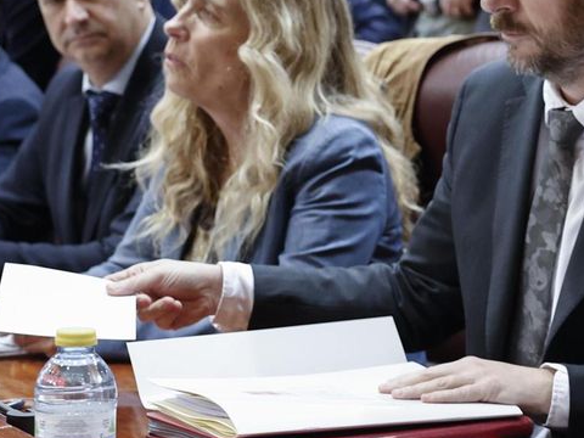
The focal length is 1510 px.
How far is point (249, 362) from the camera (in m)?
1.74
